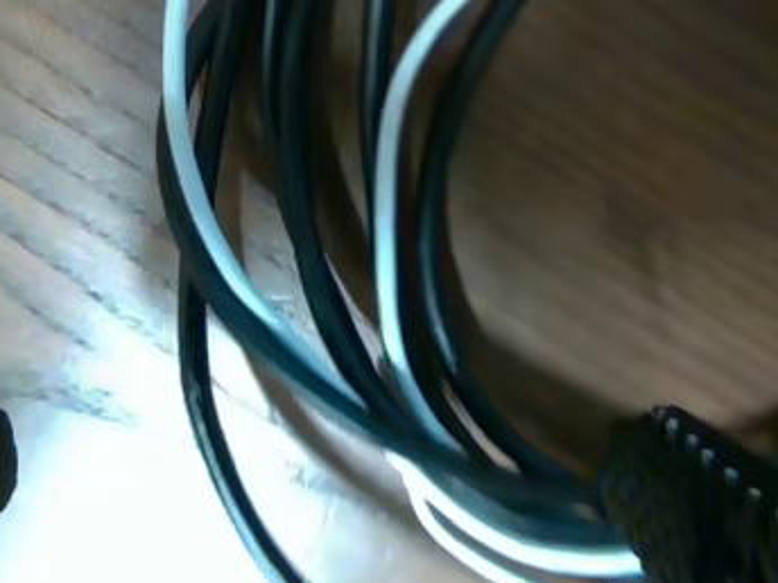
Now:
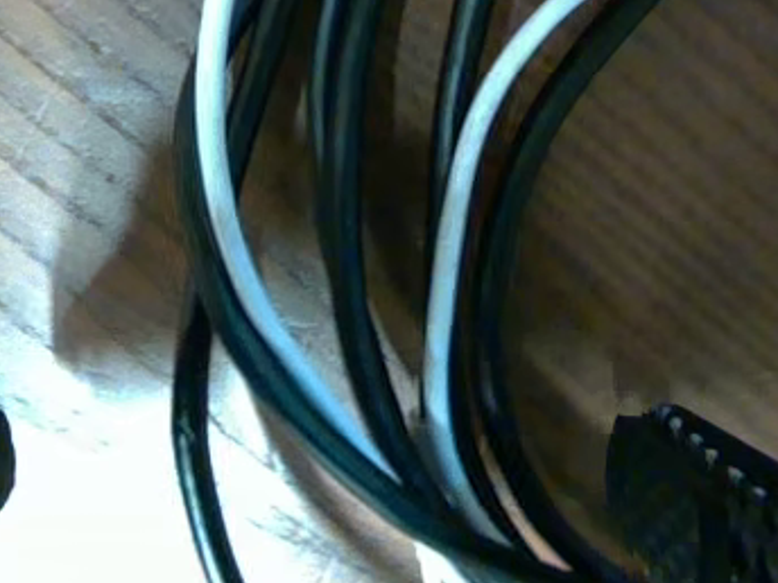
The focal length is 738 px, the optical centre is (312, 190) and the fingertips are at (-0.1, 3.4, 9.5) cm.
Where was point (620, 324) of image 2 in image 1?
[542, 265]
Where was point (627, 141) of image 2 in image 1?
[528, 115]
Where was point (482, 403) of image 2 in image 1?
[436, 343]
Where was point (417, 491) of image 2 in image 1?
[390, 421]
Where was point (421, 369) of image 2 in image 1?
[382, 322]
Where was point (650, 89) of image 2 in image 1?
[539, 69]
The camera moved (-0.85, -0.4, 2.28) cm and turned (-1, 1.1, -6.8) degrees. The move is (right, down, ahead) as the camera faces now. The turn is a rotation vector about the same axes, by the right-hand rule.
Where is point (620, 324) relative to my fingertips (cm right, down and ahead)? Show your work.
In image 1: (542, 265)
Lens distortion: small
Corrected for the turn = (542, 265) rotated by (1, -1.1, 6.8) degrees = (517, 277)
Disparity in x = 517 − 620 = -103 px
Pixels from centre = 517 − 312 = 205 px
Depth = (focal length × move right − pixels from centre × move ahead) ÷ disparity = (738 × (-0.85) − 205 × 2.28) ÷ (-103) = (-627.3 − 467.4) ÷ (-103) = -1094.7 ÷ (-103) = 10.6 cm
Right of the camera = (x − centre x) × depth ÷ focal length = (620 − 312) × 10.6 ÷ 738 = 4.4 cm
Down from the camera = (y − centre y) × depth ÷ focal length = (324 − 190) × 10.6 ÷ 738 = 1.9 cm
Offset = (right, down, depth) − fingertips = (4.4, 1.9, 10.6) − (-0.1, 3.4, 9.5) = (4.5, -1.5, 1.1) cm
Between the fingers? no
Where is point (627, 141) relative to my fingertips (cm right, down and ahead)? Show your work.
In image 1: (528, 115)
Lens distortion: small
Corrected for the turn = (528, 115) rotated by (1, -1.1, 6.8) degrees = (521, 128)
Disparity in x = 521 − 627 = -106 px
Pixels from centre = 521 − 312 = 209 px
Depth = (focal length × move right − pixels from centre × move ahead) ÷ disparity = (738 × (-0.85) − 209 × 2.28) ÷ (-106) = (-627.3 − 476.52) ÷ (-106) = -1103.82 ÷ (-106) = 10.4 cm
Right of the camera = (x − centre x) × depth ÷ focal length = (627 − 312) × 10.4 ÷ 738 = 4.4 cm
Down from the camera = (y − centre y) × depth ÷ focal length = (141 − 190) × 10.4 ÷ 738 = -0.7 cm
Offset = (right, down, depth) − fingertips = (4.4, -0.7, 10.4) − (-0.1, 3.4, 9.5) = (4.5, -4.1, 0.9) cm
Between the fingers? no
